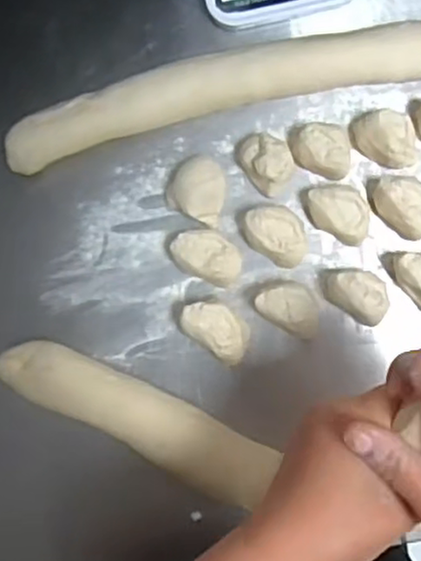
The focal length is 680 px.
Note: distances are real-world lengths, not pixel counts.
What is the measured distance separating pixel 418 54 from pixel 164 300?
0.285 meters

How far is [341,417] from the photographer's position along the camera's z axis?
37.9cm

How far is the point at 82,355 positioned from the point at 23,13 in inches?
11.82

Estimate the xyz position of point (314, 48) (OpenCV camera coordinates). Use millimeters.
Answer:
(83, -187, 527)

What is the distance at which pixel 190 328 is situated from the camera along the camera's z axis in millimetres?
521

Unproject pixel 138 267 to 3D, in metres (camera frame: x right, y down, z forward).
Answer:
(-0.058, -0.011, 0.558)

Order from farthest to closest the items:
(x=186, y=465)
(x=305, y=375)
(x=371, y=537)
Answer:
(x=305, y=375), (x=186, y=465), (x=371, y=537)

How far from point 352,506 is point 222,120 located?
12.54 inches

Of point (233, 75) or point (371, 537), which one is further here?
point (233, 75)

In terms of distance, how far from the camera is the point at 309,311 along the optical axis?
0.515m

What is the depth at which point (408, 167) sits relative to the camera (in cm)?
53.8

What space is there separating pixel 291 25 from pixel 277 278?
212mm

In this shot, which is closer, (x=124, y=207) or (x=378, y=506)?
(x=378, y=506)

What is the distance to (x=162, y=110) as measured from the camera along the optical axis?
0.523m

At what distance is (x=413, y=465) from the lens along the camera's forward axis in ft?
1.127

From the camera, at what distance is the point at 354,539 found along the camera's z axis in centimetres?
36.2

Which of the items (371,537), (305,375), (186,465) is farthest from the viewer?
(305,375)

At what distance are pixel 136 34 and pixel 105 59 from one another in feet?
0.111

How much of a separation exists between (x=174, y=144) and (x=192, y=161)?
3.1 cm

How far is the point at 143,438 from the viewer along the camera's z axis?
0.515 meters

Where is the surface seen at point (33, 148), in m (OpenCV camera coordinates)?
(-0.138, -0.104, 0.537)

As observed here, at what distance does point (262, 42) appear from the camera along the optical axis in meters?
0.546

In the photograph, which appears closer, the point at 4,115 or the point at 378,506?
the point at 378,506
